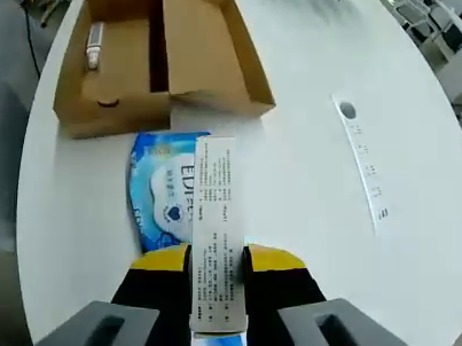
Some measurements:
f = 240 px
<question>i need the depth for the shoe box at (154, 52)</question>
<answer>41.8 cm</answer>
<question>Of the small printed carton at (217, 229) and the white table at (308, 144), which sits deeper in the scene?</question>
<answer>The white table</answer>
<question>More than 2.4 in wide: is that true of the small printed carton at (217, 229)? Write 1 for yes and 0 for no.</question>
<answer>0</answer>
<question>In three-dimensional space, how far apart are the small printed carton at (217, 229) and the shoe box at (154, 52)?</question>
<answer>38.3 cm</answer>
